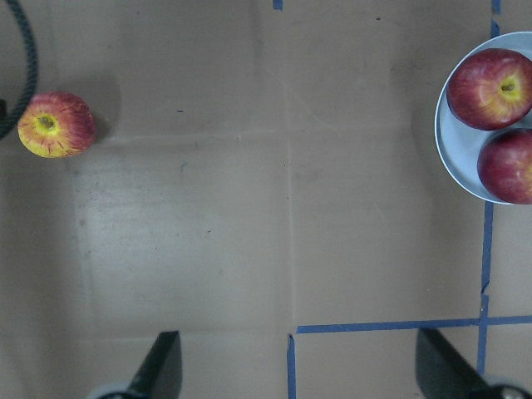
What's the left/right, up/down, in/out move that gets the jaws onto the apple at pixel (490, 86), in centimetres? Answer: To get to the apple at pixel (490, 86): 19.4cm right, 14.3cm up and 21.6cm forward.
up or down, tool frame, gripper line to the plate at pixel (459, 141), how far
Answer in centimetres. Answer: I'd say 9.5cm up.
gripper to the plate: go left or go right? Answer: Should be right.
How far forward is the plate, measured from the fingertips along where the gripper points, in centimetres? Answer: 28.7cm in the pointing direction.
